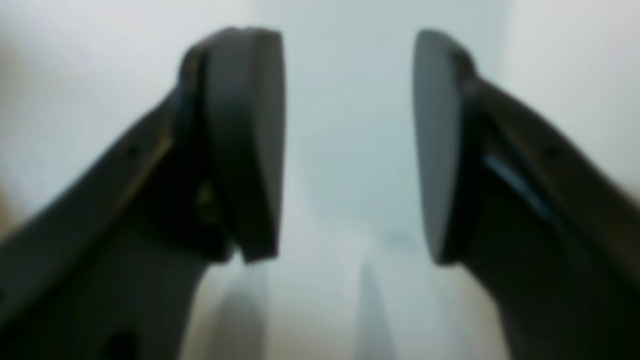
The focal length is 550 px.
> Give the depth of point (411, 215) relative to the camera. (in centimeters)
17.0 cm
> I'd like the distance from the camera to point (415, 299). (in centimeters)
16.5 cm
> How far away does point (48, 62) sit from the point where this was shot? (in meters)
0.185 m
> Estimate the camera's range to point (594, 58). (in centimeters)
17.7 cm
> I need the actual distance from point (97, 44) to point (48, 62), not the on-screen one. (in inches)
0.7 in
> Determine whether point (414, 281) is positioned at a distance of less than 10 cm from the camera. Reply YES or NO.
NO
